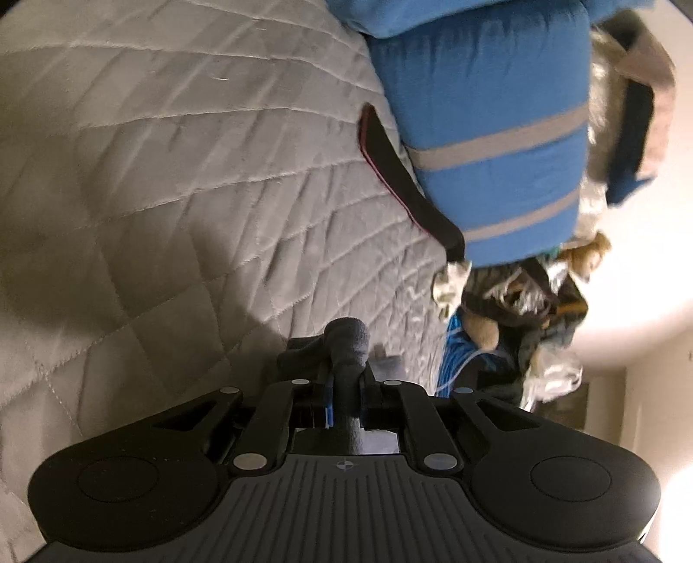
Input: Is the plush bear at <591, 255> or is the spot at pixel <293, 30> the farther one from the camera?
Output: the plush bear at <591, 255>
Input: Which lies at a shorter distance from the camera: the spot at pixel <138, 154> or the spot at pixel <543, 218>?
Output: the spot at pixel <138, 154>
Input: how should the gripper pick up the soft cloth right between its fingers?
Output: pinch a raised fold of it gently and lift slowly so it doesn't snag on the cover underneath.
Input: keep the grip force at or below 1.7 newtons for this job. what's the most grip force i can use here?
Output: you can go up to 1.7 newtons.
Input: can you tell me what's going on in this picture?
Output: a black gripper is reaching over some dark grey cloth on a quilted grey surface, with a blue bundle and a pile of assorted stuff along the right side.
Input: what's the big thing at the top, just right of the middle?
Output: a blue padded bundle with grey bands
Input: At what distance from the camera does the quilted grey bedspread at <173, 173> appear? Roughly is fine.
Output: around 13 centimetres
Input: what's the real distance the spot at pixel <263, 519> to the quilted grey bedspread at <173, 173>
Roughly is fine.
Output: around 14 centimetres
